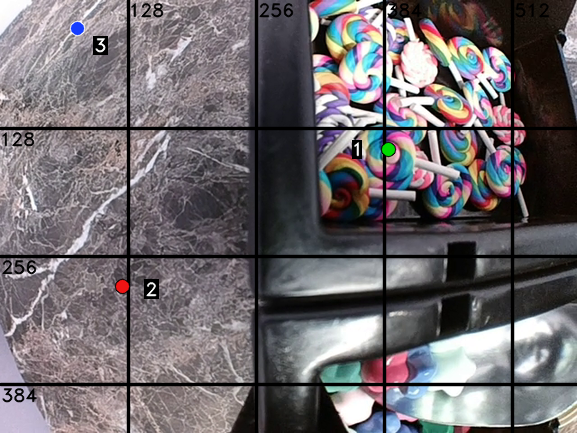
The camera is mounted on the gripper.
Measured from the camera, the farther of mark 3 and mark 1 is mark 3.
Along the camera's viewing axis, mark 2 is 18.6 centimetres out.
